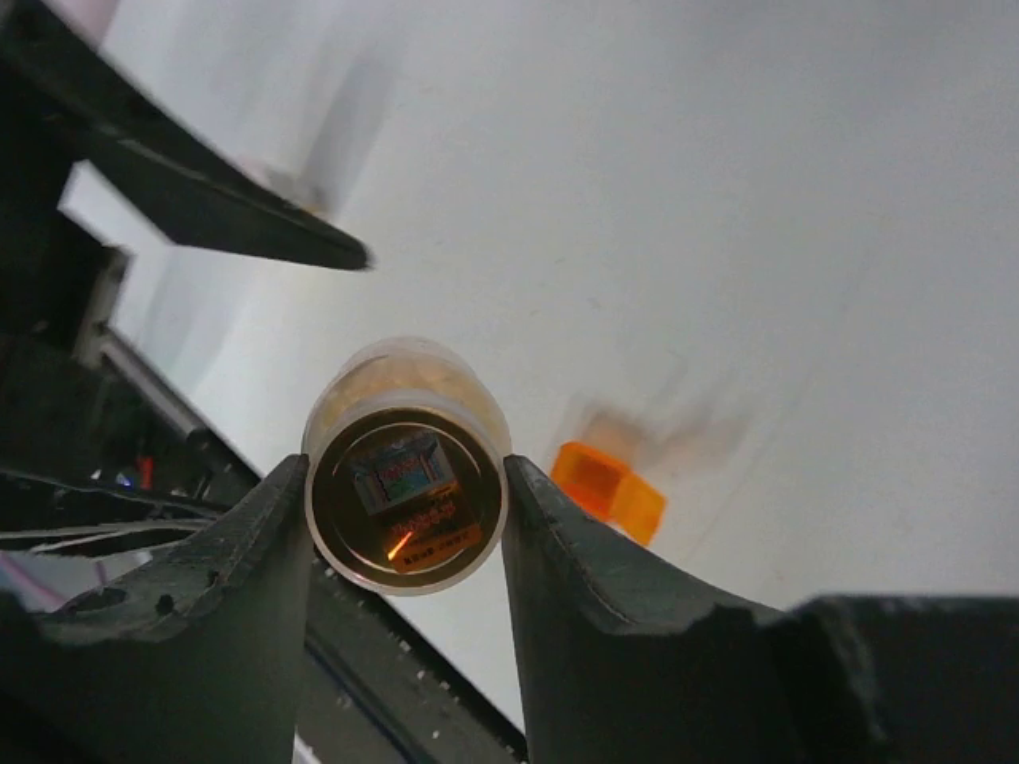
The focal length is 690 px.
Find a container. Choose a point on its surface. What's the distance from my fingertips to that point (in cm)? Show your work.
Where the fingertips would meet: pixel (410, 463), depth ~ 14.9 cm
Container: pixel (405, 430), depth ~ 13.2 cm
Forward = object depth - fingertip depth = 13.2 - 14.9 = -1.7 cm
Right of the fingertips ~ -0.1 cm
Down from the fingertips ~ -0.8 cm
Total distance = sqrt(forward**2 + right**2 + down**2) = sqrt((-1.7)**2 + (-0.1)**2 + (-0.8)**2) = 1.9 cm
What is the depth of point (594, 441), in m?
0.404
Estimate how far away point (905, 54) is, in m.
0.332
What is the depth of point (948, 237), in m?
0.322
